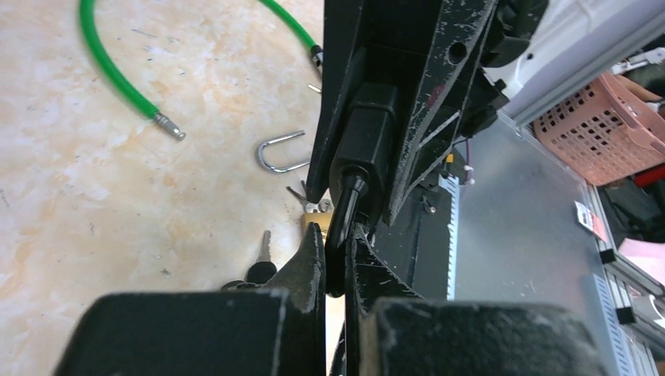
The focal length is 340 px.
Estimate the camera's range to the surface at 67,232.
About 24.9 centimetres.
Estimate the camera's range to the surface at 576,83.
About 70.4 centimetres.
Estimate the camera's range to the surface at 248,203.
About 33.9 centimetres.
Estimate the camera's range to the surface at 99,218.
About 26.4 centimetres.
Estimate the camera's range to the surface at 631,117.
About 68.3 centimetres.
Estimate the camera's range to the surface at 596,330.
About 53.9 centimetres.
